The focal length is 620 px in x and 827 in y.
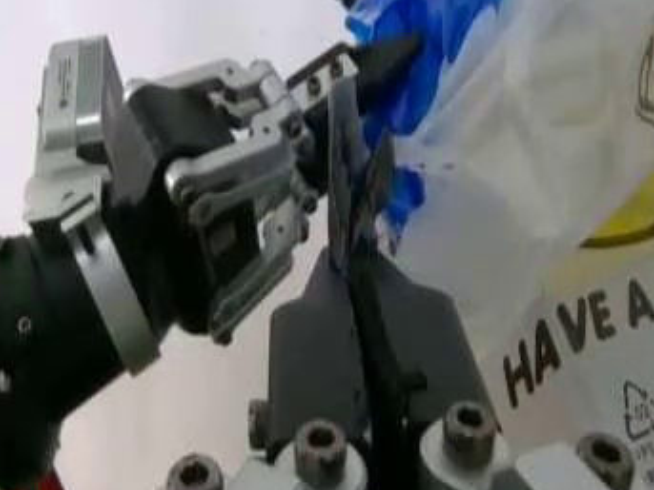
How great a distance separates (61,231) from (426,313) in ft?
0.44

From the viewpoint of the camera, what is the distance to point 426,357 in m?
0.11

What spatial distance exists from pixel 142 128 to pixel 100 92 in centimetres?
4.6

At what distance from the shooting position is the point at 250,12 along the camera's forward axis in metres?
0.55

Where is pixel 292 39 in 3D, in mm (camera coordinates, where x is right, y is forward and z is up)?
(-31, 544, 135)

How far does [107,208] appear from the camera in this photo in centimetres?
20.4

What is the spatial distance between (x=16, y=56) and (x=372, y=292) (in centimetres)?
70.3

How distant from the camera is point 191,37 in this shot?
1.928 feet

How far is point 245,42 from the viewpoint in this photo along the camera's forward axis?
56.4 cm

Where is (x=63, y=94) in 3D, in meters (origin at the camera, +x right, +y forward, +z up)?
(-0.102, 0.233, 0.044)

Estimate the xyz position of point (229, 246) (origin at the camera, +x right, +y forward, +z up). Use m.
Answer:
(-0.036, 0.227, -0.001)

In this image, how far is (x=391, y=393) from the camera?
0.327 ft

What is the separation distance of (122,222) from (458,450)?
145 mm

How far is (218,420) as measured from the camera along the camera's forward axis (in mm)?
722

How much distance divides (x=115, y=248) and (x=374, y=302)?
113mm

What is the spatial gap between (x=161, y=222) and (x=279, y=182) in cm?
4.3

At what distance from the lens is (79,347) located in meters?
0.21

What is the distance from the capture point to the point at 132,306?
0.677 ft
